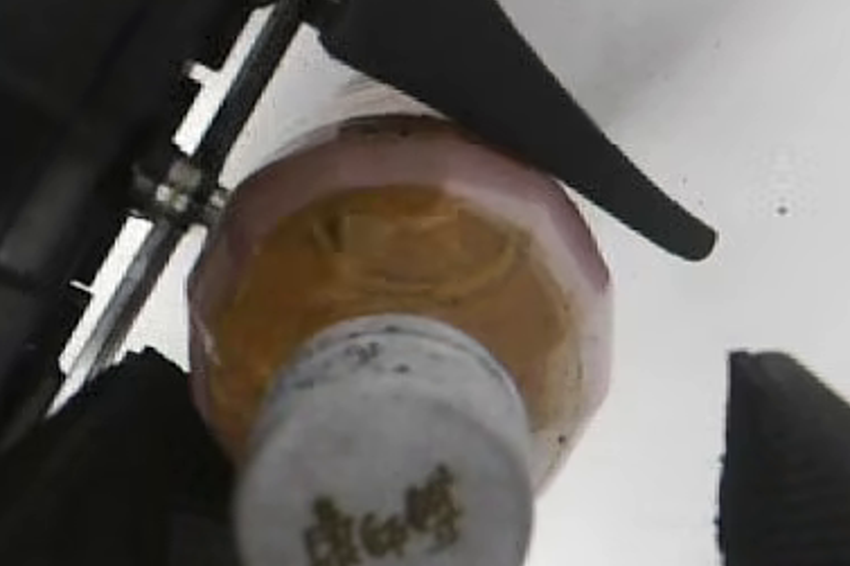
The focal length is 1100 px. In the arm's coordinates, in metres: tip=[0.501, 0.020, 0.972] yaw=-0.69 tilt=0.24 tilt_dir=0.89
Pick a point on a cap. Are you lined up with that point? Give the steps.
Cap: at (386, 488)
Where the gripper would land: (452, 442)
Gap right in the picture ≈ -0.006 m
Gap up in the picture ≈ 0.004 m
Picture right, in the arm's axes = (cos(yaw), sin(yaw)) = (cos(-0.69), sin(-0.69)) = (0.771, -0.637)
Picture up, in the arm's axes = (-sin(yaw), cos(yaw)) = (0.637, 0.771)
Move = gap right × picture right + gap up × picture up = -0.006 × (0.771, -0.637) + 0.004 × (0.637, 0.771) = (-0.002, 0.007) m
Goal = tip + move = (0.501, 0.020) + (-0.002, 0.007) = (0.499, 0.027) m
Length of the move = √((-0.002)² + 0.007²) = 0.007 m
Lined up (within 0.02 m)? 0.007 < 0.02, so yes
